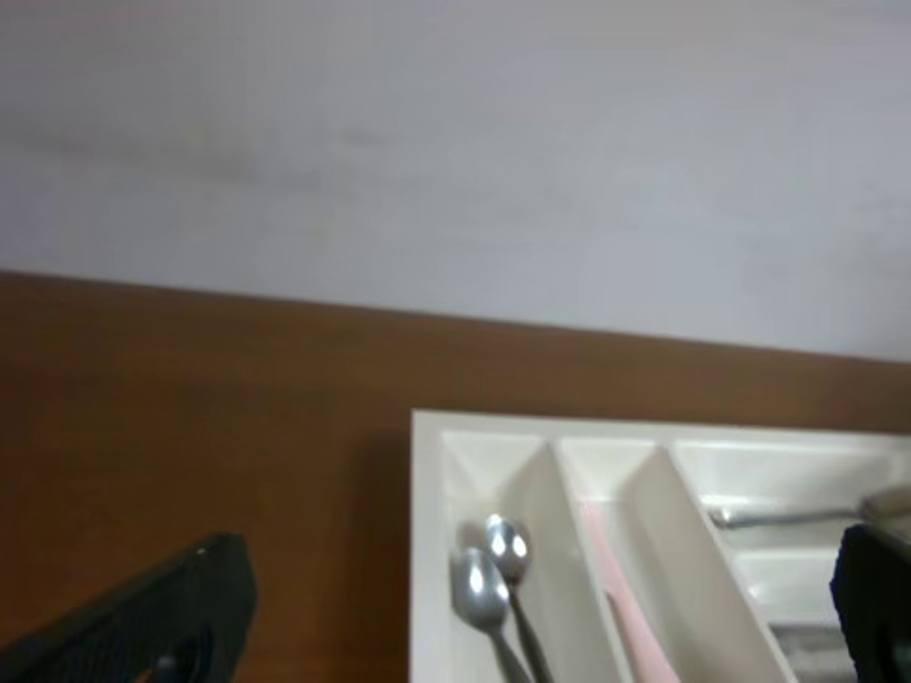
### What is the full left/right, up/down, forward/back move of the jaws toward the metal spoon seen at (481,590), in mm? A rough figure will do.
Should be 35 millimeters to the left, 192 millimeters down and 166 millimeters forward.

